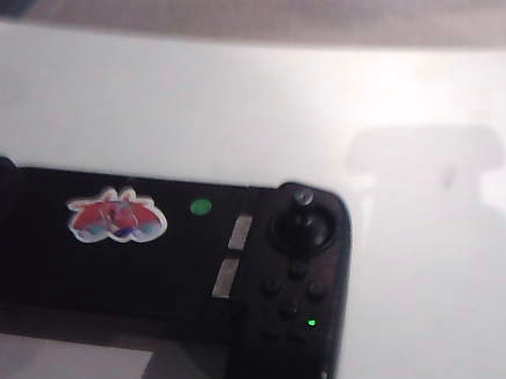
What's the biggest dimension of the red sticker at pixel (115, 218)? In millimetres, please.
Maybe 43 mm.
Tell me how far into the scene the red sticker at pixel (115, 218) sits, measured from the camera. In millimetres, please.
About 247 mm from the camera.
